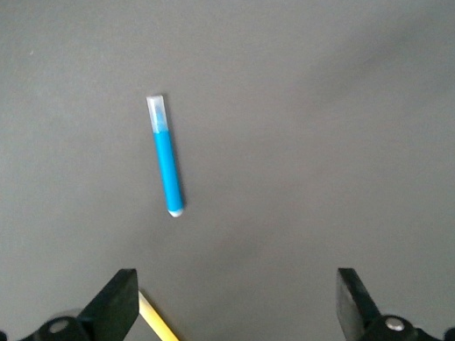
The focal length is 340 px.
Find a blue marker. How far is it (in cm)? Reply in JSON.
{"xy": [156, 104], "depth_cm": 33.5}
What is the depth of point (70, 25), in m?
0.30
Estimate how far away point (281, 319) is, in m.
0.46
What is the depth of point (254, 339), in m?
0.47
